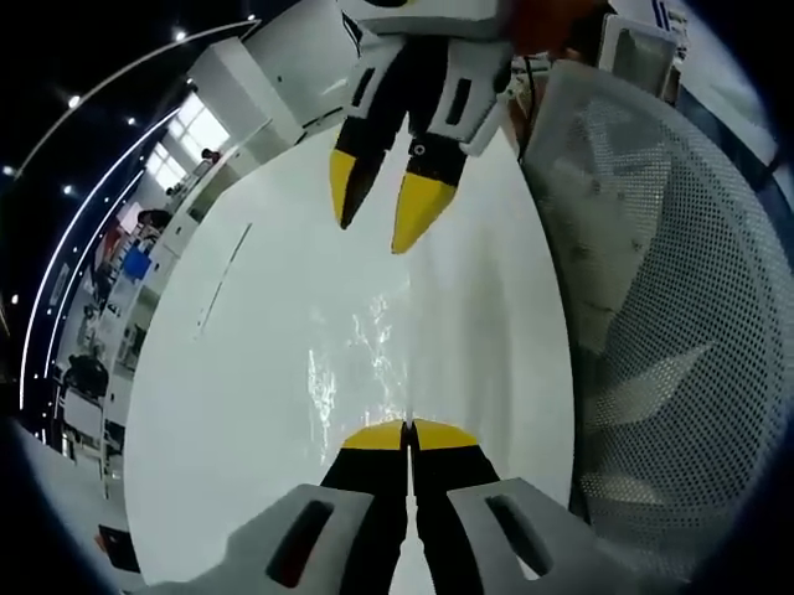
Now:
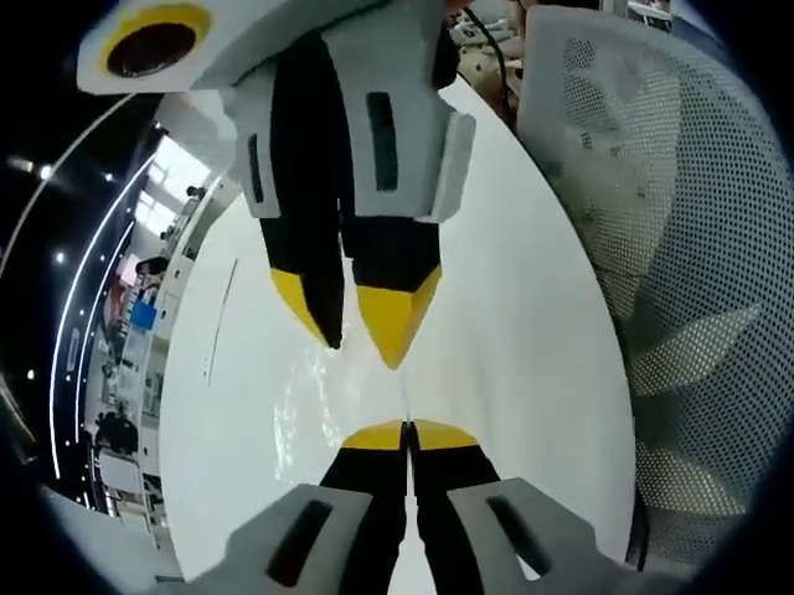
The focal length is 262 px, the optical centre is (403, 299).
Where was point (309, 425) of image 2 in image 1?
[298, 372]
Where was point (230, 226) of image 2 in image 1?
[244, 193]
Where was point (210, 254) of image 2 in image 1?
[218, 216]
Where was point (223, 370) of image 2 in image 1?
[219, 320]
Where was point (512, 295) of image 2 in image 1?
[490, 285]
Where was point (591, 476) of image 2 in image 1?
[537, 442]
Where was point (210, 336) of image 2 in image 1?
[209, 289]
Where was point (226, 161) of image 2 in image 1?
[247, 132]
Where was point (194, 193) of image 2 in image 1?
[208, 156]
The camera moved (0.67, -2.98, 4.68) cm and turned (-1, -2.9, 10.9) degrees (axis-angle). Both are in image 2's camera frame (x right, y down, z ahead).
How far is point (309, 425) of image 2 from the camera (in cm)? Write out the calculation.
In image 1: (298, 372)
Lens distortion: too large to triangulate
Estimated depth ≈ 22.7 cm
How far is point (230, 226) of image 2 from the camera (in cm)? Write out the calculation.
In image 1: (244, 193)
Lens distortion: too large to triangulate
Estimated depth ≈ 70.5 cm
